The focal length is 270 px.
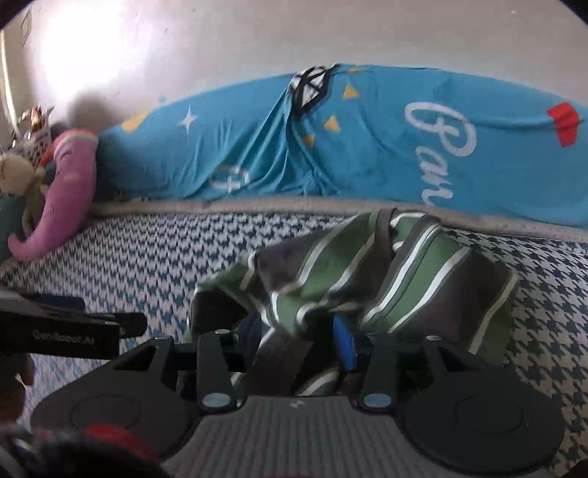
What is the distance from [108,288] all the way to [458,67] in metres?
0.568

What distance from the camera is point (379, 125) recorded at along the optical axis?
0.283m

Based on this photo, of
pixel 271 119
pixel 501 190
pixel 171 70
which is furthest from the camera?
pixel 171 70

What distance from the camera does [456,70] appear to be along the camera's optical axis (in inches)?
10.46

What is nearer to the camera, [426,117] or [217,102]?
[426,117]

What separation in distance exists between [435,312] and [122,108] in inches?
28.59

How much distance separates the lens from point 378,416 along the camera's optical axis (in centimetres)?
5.1

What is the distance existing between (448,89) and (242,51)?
324mm

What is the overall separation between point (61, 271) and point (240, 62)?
0.494m

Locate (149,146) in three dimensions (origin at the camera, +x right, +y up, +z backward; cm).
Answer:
(-27.2, 20.2, -42.4)

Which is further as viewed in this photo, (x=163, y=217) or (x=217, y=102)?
(x=163, y=217)

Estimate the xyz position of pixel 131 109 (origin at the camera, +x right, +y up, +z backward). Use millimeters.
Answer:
(-389, 344, -488)

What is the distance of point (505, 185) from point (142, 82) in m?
0.678

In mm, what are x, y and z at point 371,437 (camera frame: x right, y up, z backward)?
(15, -36, -45)

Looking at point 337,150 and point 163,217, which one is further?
point 163,217

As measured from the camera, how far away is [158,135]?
16.08 inches

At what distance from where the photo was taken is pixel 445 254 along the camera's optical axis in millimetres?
175

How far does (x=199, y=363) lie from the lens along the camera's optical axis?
72 millimetres

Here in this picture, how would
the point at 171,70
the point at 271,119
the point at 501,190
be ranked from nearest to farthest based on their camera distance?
1. the point at 501,190
2. the point at 271,119
3. the point at 171,70

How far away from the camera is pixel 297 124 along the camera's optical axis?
32.1cm

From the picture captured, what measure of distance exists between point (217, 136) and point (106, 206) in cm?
33.6

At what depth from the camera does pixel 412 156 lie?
11.05 inches

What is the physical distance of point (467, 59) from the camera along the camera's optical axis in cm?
24.9
